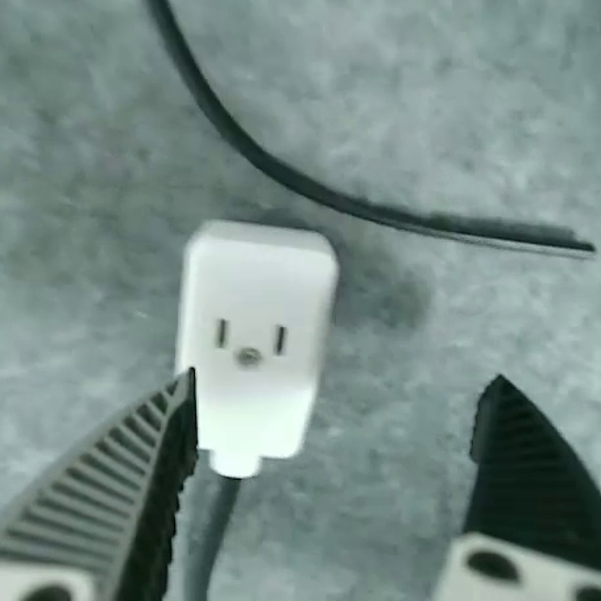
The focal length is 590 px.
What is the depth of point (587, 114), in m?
0.126
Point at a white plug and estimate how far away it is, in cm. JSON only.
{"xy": [257, 291], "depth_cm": 12.6}
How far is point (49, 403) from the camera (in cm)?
15.4
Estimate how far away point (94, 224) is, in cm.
13.9
